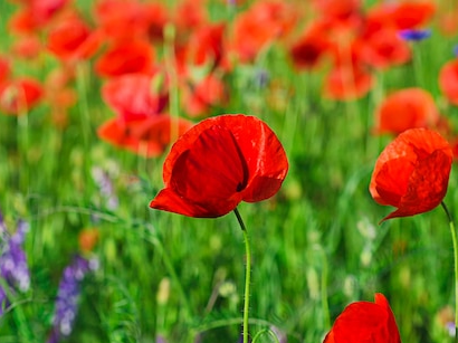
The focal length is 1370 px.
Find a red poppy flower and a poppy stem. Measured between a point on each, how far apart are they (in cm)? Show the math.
Red poppy flower: pixel (221, 167), depth ≈ 59.3 cm
Poppy stem: pixel (455, 313), depth ≈ 65.9 cm
Offset across the image ≈ 12.9 cm
Depth offset = 65.9 - 59.3 = 6.6 cm
Straight-line distance = sqrt(offset across the image^2 + depth offset^2) = sqrt(12.9^2 + 6.6^2) = 14.5 cm
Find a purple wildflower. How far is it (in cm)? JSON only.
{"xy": [68, 299], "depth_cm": 87.3}
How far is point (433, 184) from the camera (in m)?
0.611
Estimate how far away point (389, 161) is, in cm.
61.9
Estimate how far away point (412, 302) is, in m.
0.988
